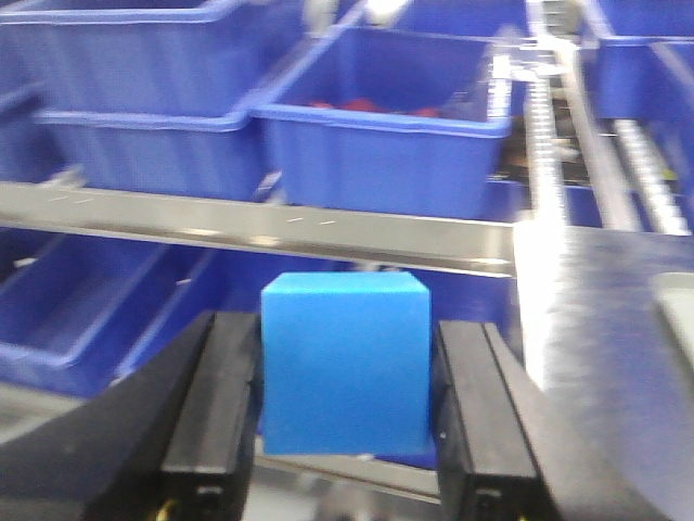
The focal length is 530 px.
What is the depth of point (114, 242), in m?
1.381
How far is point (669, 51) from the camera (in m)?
0.875
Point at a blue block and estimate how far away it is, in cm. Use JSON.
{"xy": [345, 373], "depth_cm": 11.1}
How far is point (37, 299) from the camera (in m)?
1.284
